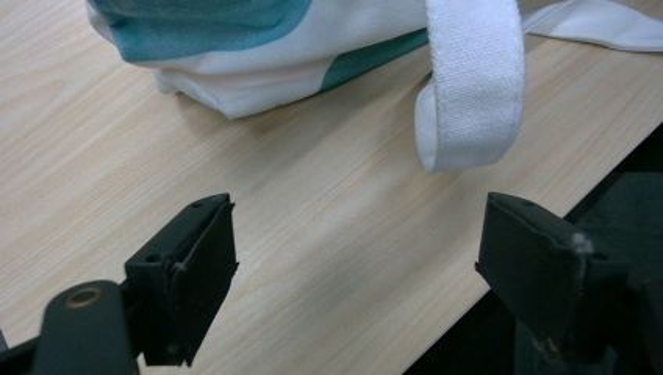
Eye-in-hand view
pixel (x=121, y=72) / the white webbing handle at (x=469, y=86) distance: 0.204m
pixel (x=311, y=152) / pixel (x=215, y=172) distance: 0.052m
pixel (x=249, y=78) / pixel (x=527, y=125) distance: 0.140m
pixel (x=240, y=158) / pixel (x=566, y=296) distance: 0.153m
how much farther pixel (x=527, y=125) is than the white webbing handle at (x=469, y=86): 0.083m
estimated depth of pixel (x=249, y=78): 0.154m
